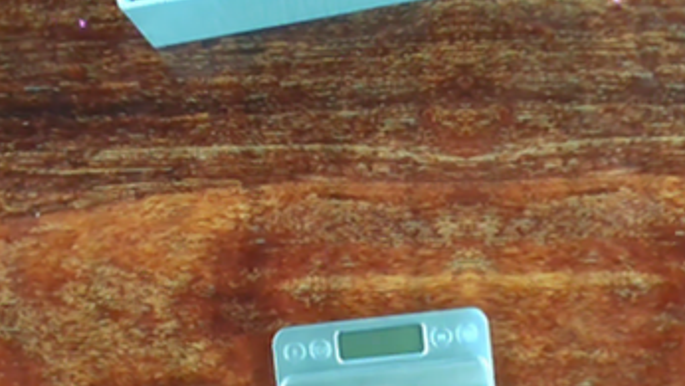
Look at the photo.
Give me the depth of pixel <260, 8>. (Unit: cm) 42.1 cm
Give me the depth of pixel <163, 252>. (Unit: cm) 44.9 cm
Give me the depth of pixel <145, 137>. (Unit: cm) 45.4 cm
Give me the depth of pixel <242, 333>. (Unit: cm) 44.6 cm
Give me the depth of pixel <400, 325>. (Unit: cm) 43.5 cm
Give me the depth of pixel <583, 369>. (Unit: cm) 44.5 cm
